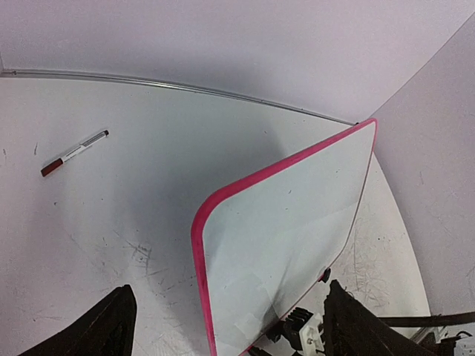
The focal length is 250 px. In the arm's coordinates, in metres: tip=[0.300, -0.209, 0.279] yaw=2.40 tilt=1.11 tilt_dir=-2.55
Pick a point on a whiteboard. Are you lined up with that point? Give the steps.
Whiteboard: at (297, 215)
Spot straight below the gripper: (144, 314)
Offset right in the image ≈ 0.107 m
Offset up in the image ≈ 0.094 m
Image right, in the arm's axes = (cos(yaw), sin(yaw)) = (cos(2.40), sin(2.40)) = (-0.737, 0.675)
Image up, in the arm's axes = (-sin(yaw), cos(yaw)) = (-0.675, -0.737)
Move = offset right · image right + offset up · image up = 0.107 · (-0.737, 0.675) + 0.094 · (-0.675, -0.737) = (-0.142, 0.003) m
New position = tip + move = (0.300, -0.209) + (-0.142, 0.003) = (0.158, -0.206) m
Distance to move = √((-0.142)² + 0.003²) = 0.142 m
Lined up (within 0.02 m)? 0.142 ≥ 0.02, so no
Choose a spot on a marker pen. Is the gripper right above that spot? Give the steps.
Marker pen: at (74, 152)
Spot straight below the gripper: (144, 314)
Offset right in the image ≈ -0.165 m
Offset up in the image ≈ 0.234 m
Image right, in the arm's axes = (cos(yaw), sin(yaw)) = (cos(2.40), sin(2.40)) = (-0.737, 0.675)
Image up, in the arm's axes = (-sin(yaw), cos(yaw)) = (-0.675, -0.737)
Move = offset right · image right + offset up · image up = -0.165 · (-0.737, 0.675) + 0.234 · (-0.675, -0.737) = (-0.036, -0.284) m
New position = tip + move = (0.300, -0.209) + (-0.036, -0.284) = (0.264, -0.493) m
Distance to move = √((-0.036)² + (-0.284)²) = 0.286 m
Lined up (within 0.02 m)? 0.286 ≥ 0.02, so no
